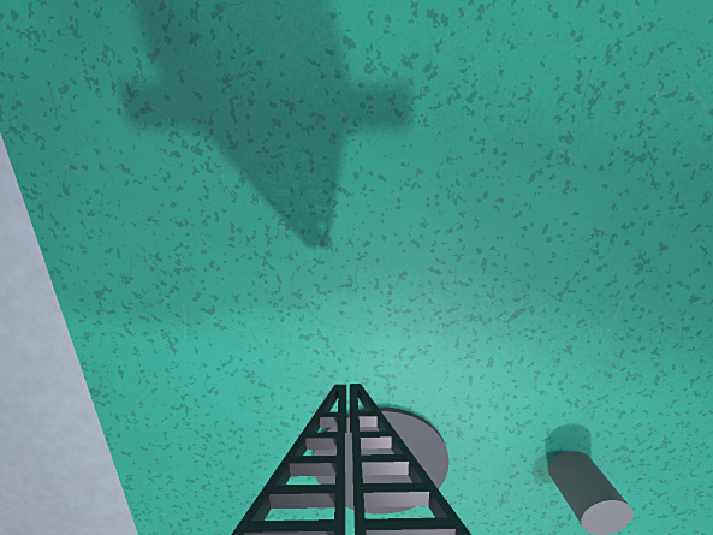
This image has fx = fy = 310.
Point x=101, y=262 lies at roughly 6.8 in from the camera.
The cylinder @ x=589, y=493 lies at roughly 7.5 in from the camera.
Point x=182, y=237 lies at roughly 6.7 in from the camera.
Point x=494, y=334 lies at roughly 7.5 in from the camera.
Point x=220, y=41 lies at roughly 5.7 in from the camera.
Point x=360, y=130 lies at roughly 6.1 in from the camera.
